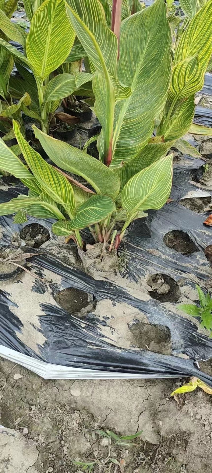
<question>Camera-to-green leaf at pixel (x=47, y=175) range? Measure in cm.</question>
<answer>78.2 centimetres.</answer>
